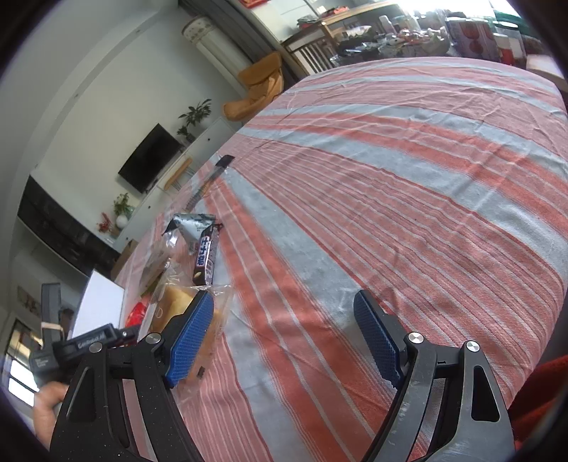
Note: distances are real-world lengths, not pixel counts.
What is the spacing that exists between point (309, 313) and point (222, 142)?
111.41 inches

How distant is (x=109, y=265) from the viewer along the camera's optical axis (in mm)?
2617

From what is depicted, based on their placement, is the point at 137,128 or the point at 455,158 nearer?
the point at 455,158

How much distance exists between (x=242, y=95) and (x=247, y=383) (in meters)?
2.896

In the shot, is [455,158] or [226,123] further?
[226,123]

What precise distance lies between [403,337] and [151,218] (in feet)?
10.222

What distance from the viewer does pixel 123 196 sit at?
243.9cm

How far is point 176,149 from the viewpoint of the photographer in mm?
2496

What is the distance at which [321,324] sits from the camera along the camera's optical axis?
4.83 inches

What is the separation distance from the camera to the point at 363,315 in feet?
0.317

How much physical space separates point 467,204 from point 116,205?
3385mm

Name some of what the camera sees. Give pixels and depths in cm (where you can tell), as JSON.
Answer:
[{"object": "cluttered table", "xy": [390, 32]}, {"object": "bread bag", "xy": [177, 302], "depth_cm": 14.9}, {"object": "chocolate bar", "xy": [206, 259], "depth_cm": 22.1}]

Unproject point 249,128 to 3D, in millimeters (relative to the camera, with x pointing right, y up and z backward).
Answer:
(-83, 278, -520)

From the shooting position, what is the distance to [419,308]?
0.092 metres

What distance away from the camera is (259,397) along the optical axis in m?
0.113

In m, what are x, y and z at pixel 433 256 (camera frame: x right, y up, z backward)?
(0.087, -0.012, -0.102)

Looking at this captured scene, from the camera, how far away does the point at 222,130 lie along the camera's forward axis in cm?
250.1

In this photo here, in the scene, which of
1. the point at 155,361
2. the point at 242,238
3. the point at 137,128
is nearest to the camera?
the point at 155,361
